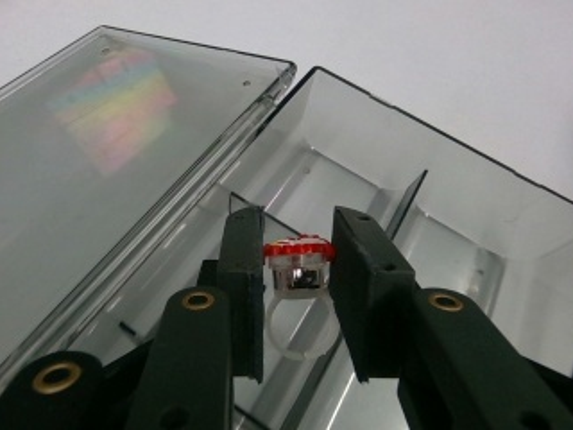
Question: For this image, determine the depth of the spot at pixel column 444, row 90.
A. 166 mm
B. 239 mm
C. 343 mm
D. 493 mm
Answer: B

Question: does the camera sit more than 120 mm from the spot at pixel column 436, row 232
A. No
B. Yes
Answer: B

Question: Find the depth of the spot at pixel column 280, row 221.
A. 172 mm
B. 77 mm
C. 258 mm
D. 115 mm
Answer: A

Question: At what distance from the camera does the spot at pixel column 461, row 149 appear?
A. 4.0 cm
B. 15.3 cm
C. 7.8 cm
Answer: B

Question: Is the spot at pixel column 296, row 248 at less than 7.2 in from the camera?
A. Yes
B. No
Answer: A

